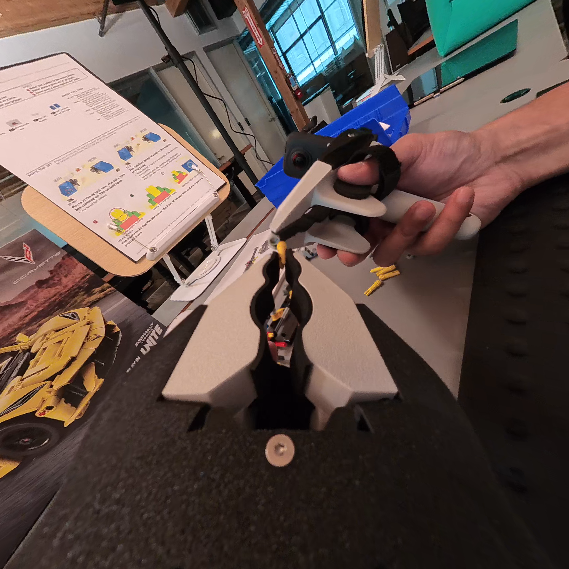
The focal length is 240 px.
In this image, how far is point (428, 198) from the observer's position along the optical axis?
0.20 meters

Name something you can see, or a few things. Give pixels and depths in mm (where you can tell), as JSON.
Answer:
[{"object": "blue bin", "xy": [369, 123]}, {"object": "grey table", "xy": [431, 308], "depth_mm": 203}, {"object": "yellow pin", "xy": [281, 254], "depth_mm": 137}, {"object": "instruction sheet", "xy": [108, 154], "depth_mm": 489}]

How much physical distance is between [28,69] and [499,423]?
2.897 feet

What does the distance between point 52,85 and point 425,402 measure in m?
0.80

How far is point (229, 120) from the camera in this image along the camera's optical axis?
15.430 feet

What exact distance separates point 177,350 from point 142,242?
1.542ft

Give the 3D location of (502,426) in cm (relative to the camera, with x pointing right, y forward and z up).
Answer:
(10.6, 11.6, -6.9)

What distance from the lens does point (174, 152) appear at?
55.1 centimetres

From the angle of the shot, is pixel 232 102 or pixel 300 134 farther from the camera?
pixel 232 102

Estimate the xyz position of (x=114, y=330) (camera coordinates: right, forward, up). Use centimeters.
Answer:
(-28.6, 40.1, -7.7)

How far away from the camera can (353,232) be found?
0.19 meters

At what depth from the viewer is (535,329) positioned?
13.5cm

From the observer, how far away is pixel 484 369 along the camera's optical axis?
0.448ft

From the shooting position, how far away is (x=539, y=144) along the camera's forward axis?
17.7 centimetres

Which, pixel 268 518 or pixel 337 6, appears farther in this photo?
pixel 337 6

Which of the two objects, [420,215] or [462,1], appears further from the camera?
[462,1]

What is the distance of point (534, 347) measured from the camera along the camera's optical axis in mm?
130

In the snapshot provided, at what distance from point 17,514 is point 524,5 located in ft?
5.45
